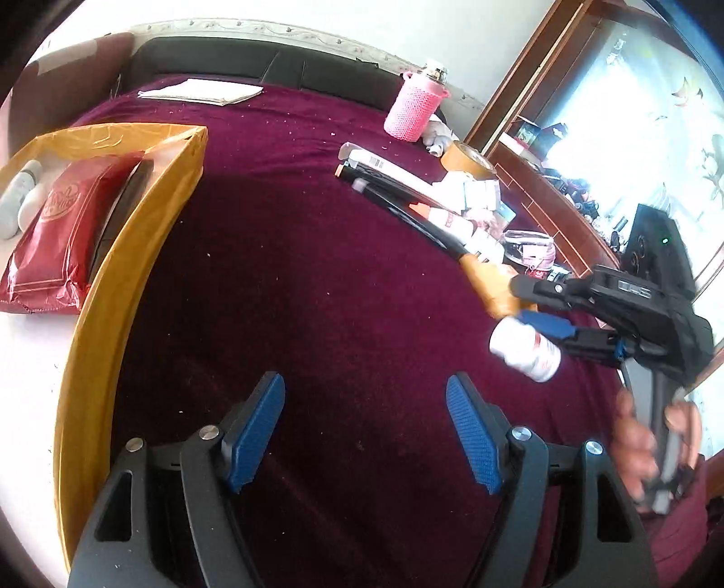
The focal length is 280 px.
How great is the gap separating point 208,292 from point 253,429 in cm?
9.0

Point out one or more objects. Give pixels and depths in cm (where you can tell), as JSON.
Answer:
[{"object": "shallow rectangular tray", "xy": [131, 253], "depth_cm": 9.3}, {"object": "flat black slab", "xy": [122, 199]}, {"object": "folded white paper", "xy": [199, 90]}, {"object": "maroon velvet-like cloth", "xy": [316, 280], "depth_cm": 17.3}, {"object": "crinkled red foil pouch", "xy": [54, 230]}, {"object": "pink knitted bottle sleeve", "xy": [414, 111], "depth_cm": 42.9}]

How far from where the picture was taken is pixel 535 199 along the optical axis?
98.6cm

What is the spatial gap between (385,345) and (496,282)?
0.422 feet

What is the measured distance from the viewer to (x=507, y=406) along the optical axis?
0.568ft

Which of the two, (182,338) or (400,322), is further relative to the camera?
(400,322)

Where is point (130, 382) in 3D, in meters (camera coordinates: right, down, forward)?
(-0.106, 0.035, 0.090)

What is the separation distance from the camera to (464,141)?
57.39 inches

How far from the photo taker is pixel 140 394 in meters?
0.090

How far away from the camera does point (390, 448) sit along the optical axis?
126 millimetres

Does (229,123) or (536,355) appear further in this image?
(229,123)

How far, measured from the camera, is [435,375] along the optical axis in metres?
0.166

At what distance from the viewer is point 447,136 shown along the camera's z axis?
0.496m

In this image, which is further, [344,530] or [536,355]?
[536,355]

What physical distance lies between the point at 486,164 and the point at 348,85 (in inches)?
42.82

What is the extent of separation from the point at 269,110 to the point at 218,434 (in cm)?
45.3

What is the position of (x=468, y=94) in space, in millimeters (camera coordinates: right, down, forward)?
(699, -1404, 1346)

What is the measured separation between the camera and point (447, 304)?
213 millimetres
